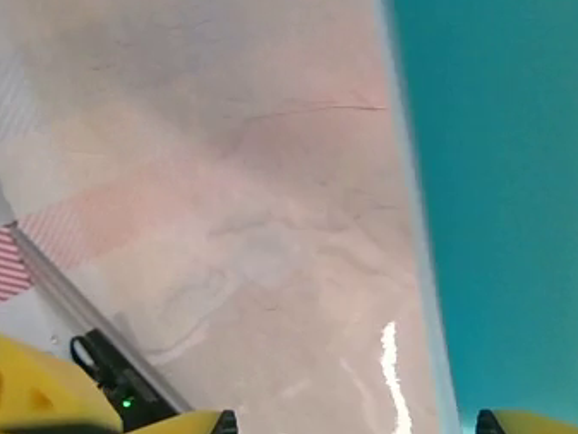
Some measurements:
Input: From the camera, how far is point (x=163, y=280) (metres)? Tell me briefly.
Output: Maybe 0.374 m.
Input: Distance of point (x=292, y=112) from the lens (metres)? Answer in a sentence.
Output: Point (x=292, y=112) sits about 0.198 m away.
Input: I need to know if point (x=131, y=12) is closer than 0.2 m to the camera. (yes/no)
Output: no
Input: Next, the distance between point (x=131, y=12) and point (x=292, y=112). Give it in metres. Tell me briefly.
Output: About 0.098 m.
